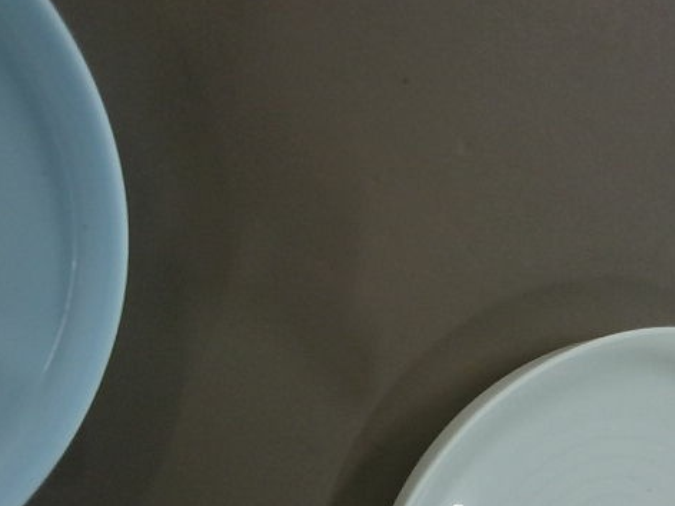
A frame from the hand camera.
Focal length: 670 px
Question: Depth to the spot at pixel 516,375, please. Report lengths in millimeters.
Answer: 203

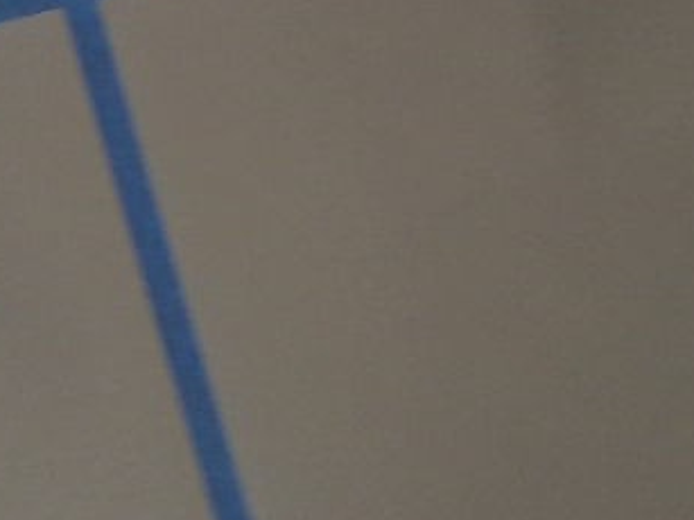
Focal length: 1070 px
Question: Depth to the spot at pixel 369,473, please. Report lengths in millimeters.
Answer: 312

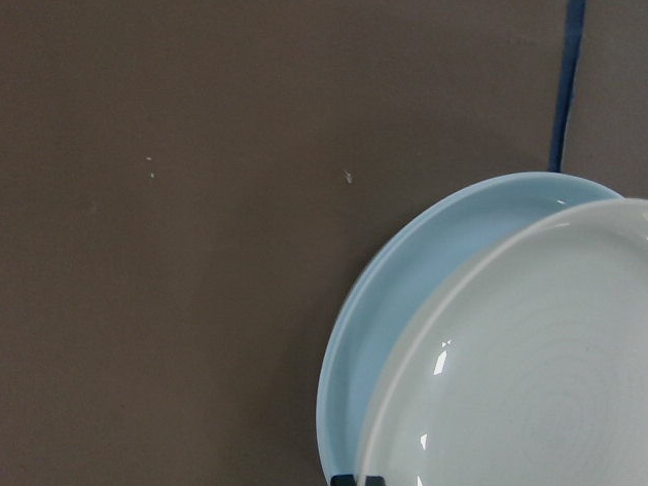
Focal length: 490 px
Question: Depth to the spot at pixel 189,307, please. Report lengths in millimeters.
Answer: 188

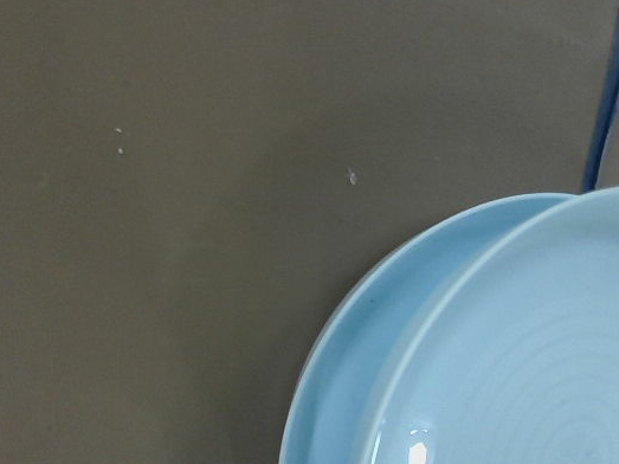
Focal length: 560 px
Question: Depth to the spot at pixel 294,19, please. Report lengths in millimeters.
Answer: 181

